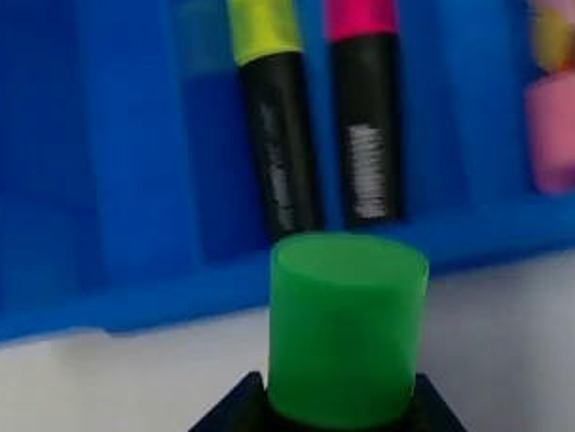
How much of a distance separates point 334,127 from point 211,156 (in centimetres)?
4.8

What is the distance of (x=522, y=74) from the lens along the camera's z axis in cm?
27.0

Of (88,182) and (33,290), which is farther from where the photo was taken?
(88,182)

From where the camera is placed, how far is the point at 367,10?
28.1 centimetres

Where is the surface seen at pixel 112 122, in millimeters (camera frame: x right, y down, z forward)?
(-76, -40, 345)

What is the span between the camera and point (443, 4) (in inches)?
11.28

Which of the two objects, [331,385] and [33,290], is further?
[33,290]

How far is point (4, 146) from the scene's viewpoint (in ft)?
0.988

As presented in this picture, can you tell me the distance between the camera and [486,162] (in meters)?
0.271

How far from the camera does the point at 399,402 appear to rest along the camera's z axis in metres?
0.130

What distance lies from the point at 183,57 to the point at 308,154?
0.186 ft

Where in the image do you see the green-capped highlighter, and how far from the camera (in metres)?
(348, 330), 0.119 metres

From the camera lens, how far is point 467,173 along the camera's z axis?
0.898 feet

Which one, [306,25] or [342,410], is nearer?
[342,410]

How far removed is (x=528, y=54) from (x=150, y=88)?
161 millimetres

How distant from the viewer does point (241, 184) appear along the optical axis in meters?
0.293

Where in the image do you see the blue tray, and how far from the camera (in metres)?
(67, 126), 0.338 metres

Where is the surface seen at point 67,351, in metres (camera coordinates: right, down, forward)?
(-0.100, 0.062, 0.346)
